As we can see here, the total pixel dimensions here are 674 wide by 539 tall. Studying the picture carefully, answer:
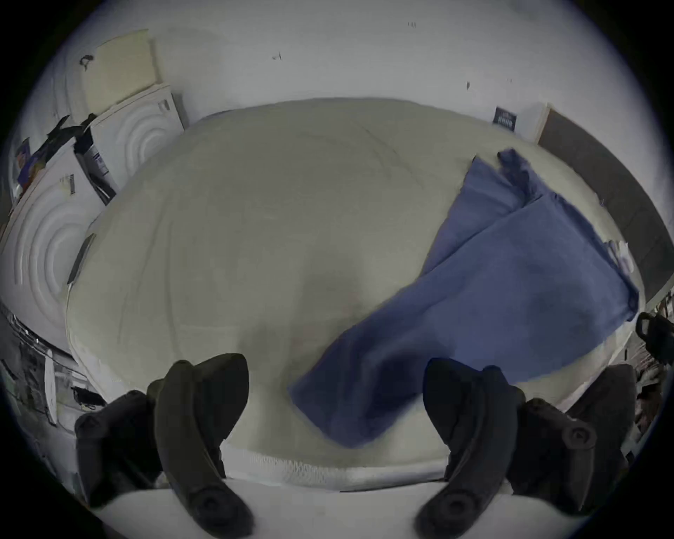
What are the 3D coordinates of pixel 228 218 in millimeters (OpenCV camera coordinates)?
(-134, -64, 216)

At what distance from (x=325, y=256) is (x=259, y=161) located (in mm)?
241

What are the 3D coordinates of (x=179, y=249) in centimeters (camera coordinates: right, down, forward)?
(-19.6, -2.6, 19.6)

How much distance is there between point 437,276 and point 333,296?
0.092 meters

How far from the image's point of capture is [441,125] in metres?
0.451

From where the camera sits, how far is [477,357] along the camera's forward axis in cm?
13.2

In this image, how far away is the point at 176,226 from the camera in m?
0.219

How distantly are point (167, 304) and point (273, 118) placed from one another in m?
0.609

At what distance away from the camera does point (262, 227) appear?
0.204 meters

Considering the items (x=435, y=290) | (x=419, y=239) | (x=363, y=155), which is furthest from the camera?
(x=363, y=155)

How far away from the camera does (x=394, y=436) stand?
0.103 meters

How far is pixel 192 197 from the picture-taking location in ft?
0.834

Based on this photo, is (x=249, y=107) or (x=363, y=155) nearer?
(x=363, y=155)

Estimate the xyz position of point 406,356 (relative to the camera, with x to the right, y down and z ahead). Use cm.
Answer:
(5.0, 6.2, 12.9)

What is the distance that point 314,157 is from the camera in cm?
28.4

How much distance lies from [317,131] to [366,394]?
46.2 cm

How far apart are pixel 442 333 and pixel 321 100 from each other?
0.978m

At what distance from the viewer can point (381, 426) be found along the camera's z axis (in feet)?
0.347

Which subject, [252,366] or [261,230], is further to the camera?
[261,230]

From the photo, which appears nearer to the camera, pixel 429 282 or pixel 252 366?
pixel 252 366

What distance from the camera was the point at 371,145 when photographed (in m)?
0.308

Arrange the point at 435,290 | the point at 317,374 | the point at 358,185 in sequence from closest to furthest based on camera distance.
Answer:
1. the point at 317,374
2. the point at 435,290
3. the point at 358,185

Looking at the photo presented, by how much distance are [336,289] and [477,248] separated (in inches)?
6.00
